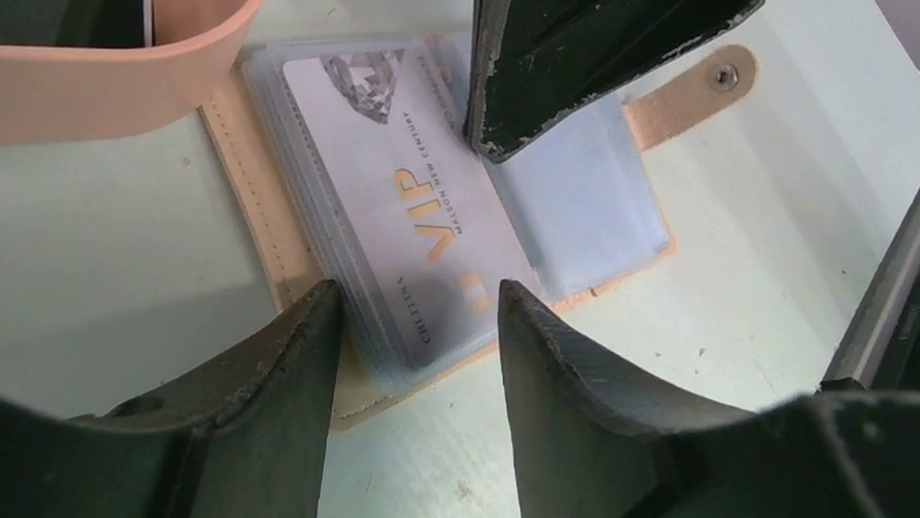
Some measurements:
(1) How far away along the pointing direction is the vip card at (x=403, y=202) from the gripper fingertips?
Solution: 0.024 m more.
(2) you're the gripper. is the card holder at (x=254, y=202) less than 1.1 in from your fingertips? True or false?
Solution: False.
